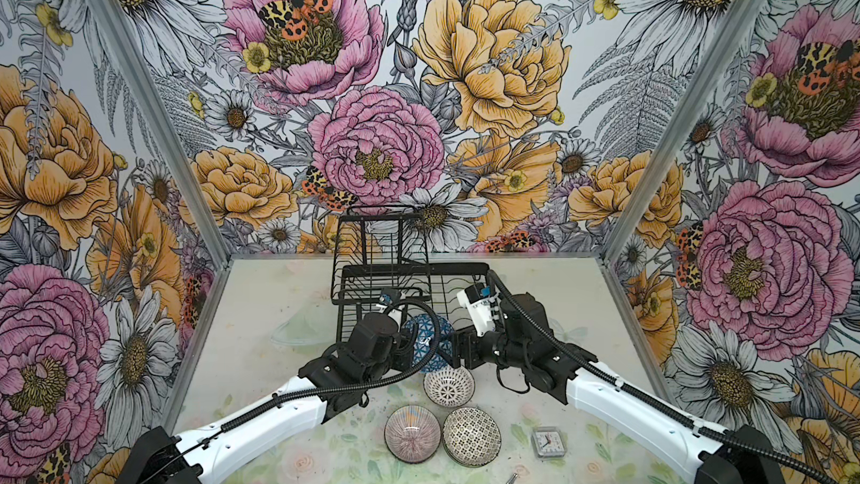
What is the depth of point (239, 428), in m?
0.476
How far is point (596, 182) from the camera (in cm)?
108.7
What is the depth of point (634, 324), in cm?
113.9
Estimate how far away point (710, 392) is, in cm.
88.5
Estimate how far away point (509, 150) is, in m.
1.017
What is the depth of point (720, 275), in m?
0.854
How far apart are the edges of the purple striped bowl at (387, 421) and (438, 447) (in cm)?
11.6
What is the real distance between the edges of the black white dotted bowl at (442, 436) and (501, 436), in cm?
12.0
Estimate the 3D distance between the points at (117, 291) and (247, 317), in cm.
33.1
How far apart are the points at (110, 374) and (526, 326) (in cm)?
78.7
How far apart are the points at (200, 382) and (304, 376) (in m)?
0.536
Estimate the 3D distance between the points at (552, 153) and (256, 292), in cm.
87.7
